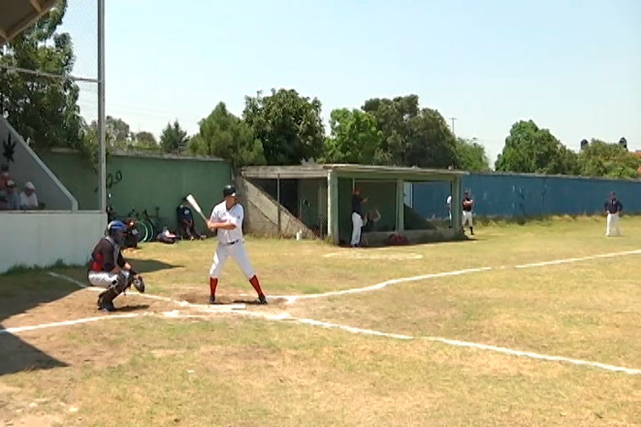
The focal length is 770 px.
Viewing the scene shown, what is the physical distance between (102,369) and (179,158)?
69.5 ft

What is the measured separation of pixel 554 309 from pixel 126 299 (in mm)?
6582

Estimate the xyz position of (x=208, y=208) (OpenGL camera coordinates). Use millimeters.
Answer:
(-4278, 210, -29359)

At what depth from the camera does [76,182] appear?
23.9 m

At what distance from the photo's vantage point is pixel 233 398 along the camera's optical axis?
6.74 metres

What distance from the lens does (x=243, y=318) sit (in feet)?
34.5

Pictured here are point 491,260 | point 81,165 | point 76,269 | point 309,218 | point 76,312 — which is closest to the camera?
point 76,312

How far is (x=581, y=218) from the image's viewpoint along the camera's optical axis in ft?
154

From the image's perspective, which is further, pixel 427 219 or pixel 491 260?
pixel 427 219

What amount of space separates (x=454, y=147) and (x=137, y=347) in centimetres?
6046

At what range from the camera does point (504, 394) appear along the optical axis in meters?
6.98

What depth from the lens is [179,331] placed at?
9.48 metres

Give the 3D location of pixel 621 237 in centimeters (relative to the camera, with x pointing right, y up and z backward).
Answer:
(1205, -95, -3084)

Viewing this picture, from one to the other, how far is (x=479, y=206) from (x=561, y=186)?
9.39 m

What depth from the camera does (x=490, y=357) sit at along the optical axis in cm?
852

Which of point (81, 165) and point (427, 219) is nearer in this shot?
point (81, 165)

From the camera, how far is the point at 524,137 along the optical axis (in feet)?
256

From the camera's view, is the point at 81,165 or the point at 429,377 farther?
the point at 81,165

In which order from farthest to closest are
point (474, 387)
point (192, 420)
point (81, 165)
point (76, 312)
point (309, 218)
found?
point (309, 218), point (81, 165), point (76, 312), point (474, 387), point (192, 420)

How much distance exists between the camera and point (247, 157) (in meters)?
32.0

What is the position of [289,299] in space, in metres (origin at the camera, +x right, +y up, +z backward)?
(-0.49, -1.38, -12.37)

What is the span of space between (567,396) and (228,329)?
436 cm

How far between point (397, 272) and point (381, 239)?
10.4m
